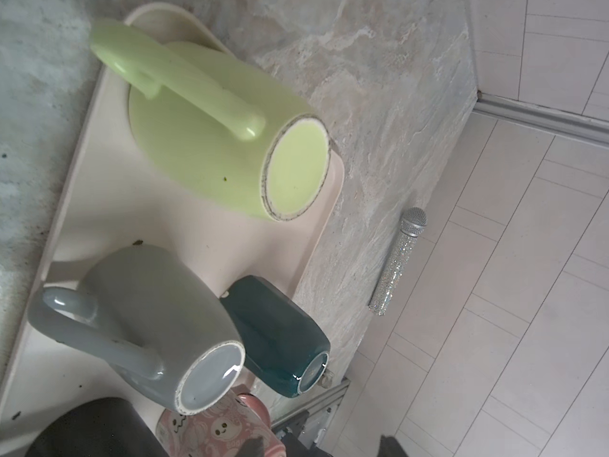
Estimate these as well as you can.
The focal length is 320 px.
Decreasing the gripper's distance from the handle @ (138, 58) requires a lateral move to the left.
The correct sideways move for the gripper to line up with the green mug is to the left.
